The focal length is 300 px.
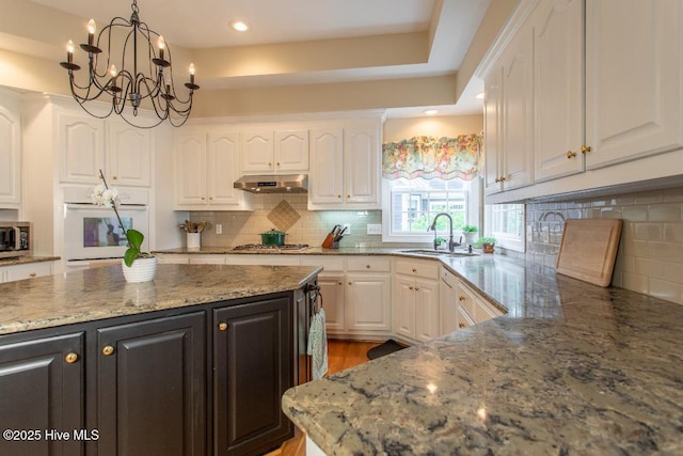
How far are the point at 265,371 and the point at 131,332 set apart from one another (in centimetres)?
62

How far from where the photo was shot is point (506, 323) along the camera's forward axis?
922mm

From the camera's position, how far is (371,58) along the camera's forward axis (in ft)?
9.08

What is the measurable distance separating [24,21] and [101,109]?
77 centimetres

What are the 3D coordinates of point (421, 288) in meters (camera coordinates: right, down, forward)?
(0.72, 0.55, 2.74)

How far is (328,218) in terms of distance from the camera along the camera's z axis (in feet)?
11.8

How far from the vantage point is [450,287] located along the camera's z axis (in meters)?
2.20

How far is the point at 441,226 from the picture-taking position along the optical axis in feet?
11.3

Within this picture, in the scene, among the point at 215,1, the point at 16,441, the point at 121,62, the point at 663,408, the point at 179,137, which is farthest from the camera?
the point at 179,137

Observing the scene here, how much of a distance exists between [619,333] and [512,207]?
205 centimetres

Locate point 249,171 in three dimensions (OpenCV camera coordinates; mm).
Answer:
(-1036, -635, 3393)

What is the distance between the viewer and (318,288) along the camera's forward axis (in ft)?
6.57

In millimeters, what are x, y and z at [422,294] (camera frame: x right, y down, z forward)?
(728, 598, 2730)

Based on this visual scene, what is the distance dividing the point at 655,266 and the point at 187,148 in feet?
12.9

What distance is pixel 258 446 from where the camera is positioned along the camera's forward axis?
1.50m

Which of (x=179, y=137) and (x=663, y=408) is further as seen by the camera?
(x=179, y=137)

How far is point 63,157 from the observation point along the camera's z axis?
2.86 meters

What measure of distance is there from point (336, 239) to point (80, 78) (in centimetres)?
300

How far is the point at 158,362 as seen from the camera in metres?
1.25

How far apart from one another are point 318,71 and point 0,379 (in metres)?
2.87

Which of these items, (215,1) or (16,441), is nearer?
(16,441)

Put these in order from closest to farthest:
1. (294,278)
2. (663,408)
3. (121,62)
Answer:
1. (663,408)
2. (294,278)
3. (121,62)

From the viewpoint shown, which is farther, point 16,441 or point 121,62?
point 121,62
